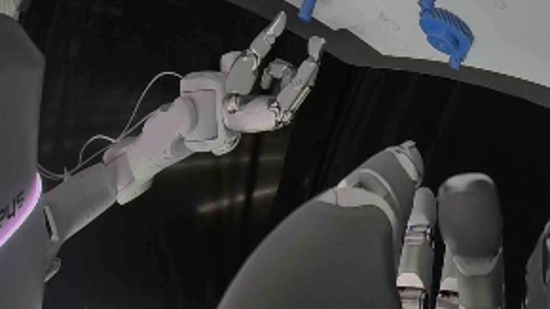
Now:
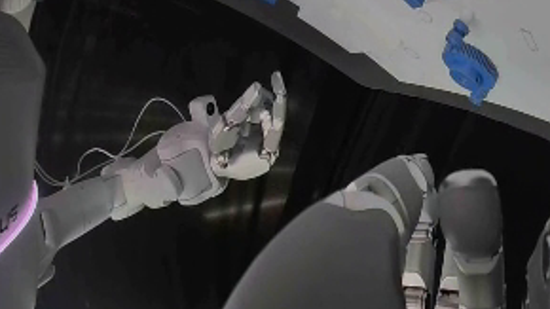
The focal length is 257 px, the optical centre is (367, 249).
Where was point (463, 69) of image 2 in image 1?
[440, 33]
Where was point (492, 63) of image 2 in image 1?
[466, 26]
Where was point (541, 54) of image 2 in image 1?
[509, 10]
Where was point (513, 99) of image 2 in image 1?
[489, 61]
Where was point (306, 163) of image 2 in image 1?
[296, 148]
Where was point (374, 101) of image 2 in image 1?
[361, 81]
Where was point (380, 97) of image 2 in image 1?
[367, 76]
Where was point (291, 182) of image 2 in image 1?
[281, 170]
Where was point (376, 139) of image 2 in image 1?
[364, 118]
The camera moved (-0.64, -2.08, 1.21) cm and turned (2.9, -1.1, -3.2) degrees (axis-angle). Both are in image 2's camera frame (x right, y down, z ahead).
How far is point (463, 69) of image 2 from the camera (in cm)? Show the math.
Match in image 1: (440, 33)
Lens distortion: too large to triangulate
Depth ≈ 22.0 cm
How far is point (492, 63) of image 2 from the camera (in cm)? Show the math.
Match in image 1: (466, 26)
Lens distortion: too large to triangulate
Depth ≈ 20.6 cm
